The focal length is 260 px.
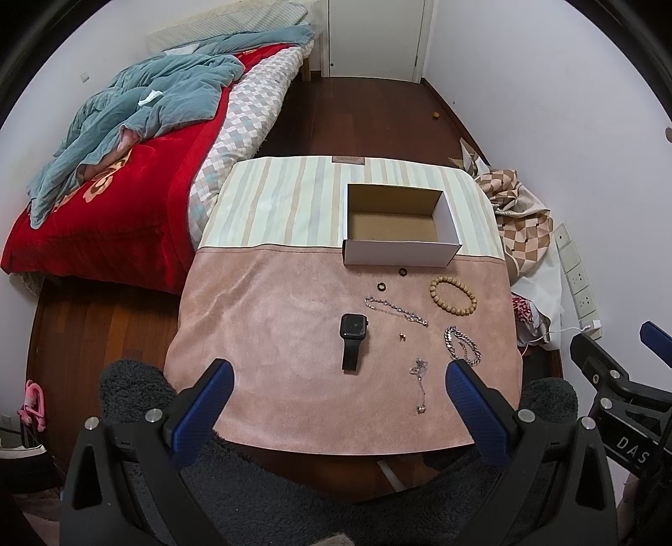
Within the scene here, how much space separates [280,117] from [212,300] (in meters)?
1.526

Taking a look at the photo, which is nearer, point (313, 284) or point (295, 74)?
point (313, 284)

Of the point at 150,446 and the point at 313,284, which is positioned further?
the point at 313,284

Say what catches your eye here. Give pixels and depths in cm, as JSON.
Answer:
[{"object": "smartwatch", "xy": [353, 336], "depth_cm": 31.4}]

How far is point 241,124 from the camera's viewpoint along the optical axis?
23.26 inches

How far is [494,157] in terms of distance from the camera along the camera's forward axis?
106.6cm

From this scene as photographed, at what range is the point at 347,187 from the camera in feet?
1.302

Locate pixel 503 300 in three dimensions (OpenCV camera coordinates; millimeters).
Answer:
(291, 27, 387)

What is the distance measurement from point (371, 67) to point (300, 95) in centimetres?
78.3

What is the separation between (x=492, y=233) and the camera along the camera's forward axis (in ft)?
1.491

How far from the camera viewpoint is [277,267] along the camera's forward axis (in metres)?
0.407

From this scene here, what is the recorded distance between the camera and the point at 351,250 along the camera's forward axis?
378mm

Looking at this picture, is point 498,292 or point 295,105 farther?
point 295,105

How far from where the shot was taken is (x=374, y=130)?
1.329 meters

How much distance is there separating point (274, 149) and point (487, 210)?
3.798 feet

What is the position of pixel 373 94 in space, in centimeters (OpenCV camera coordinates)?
(26.9, -147.9, 158.7)

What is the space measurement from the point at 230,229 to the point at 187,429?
1.423 ft

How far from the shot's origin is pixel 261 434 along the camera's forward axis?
11.61 inches
